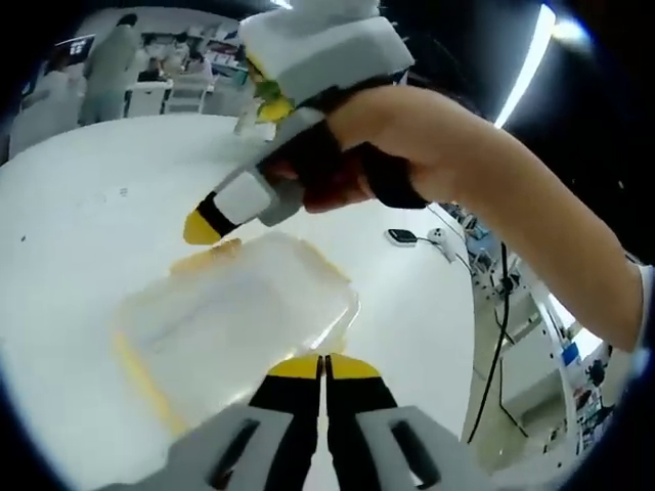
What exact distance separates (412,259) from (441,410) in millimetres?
337

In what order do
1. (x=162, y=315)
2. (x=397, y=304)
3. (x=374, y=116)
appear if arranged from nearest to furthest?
(x=374, y=116)
(x=162, y=315)
(x=397, y=304)

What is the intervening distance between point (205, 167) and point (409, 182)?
40.8cm

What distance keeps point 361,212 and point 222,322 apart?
0.43m

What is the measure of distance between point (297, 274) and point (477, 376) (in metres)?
2.24

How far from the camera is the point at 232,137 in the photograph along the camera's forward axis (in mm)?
558

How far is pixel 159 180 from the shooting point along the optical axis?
27.1cm

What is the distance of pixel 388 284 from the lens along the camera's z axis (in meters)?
0.35

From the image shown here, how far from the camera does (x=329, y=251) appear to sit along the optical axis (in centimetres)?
34.2

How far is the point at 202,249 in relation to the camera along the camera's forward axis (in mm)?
228

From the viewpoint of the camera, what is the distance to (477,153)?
0.224 feet

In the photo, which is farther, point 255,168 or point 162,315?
point 162,315

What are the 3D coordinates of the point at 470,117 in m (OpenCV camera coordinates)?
(0.065, -0.061, 0.064)

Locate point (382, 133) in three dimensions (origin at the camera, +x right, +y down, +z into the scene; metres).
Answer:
(0.024, -0.049, 0.076)

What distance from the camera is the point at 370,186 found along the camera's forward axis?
5.01 inches

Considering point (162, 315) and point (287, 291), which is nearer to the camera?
point (162, 315)

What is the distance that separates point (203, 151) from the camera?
1.334 feet

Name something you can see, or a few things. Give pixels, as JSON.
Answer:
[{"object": "white cable", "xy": [440, 238]}, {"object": "yellow latch", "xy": [205, 256]}, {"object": "wide round white table", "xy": [92, 235]}]
